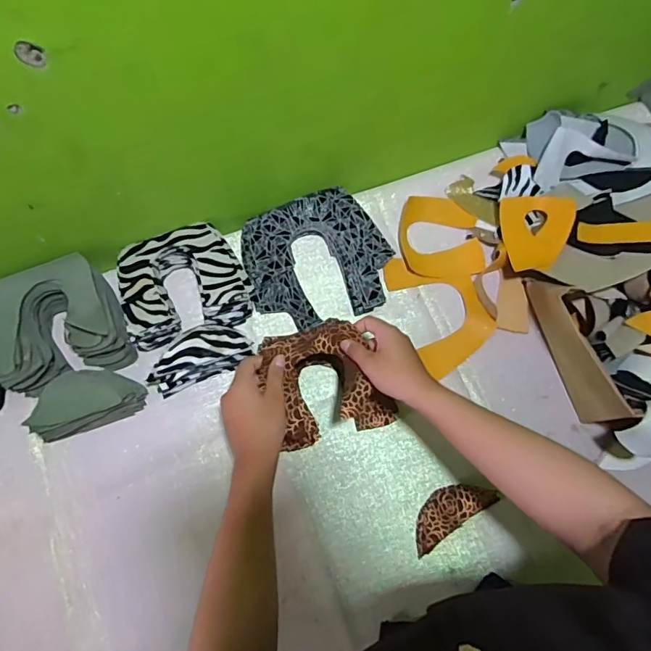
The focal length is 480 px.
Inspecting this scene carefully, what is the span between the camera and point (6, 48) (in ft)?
1.188

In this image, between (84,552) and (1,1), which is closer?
(1,1)

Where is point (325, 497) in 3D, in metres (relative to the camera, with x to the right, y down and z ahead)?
(0.000, 0.215, 0.601)

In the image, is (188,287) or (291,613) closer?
(291,613)

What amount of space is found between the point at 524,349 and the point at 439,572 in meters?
0.306

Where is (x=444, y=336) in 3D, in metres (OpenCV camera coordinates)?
(0.166, 0.016, 0.673)

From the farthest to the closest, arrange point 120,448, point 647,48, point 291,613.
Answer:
1. point 647,48
2. point 120,448
3. point 291,613

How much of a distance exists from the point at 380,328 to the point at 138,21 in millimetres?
363

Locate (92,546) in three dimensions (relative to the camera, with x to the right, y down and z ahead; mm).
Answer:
(-280, 266, 578)

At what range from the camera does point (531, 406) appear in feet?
2.085

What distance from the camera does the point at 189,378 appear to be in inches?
24.75

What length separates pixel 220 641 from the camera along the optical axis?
1.316 feet

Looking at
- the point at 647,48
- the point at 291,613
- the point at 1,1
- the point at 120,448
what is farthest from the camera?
the point at 647,48

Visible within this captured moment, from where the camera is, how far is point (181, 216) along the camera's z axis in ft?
2.056

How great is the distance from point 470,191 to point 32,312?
2.071 feet

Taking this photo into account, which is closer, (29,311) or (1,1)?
(1,1)

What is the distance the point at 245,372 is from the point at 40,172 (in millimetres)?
287

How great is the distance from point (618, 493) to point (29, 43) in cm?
59.2

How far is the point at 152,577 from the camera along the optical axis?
1.920 feet

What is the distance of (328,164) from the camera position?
2.191ft

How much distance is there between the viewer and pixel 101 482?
0.595 meters

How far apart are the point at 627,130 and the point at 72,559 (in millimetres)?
966

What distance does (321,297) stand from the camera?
0.676 meters
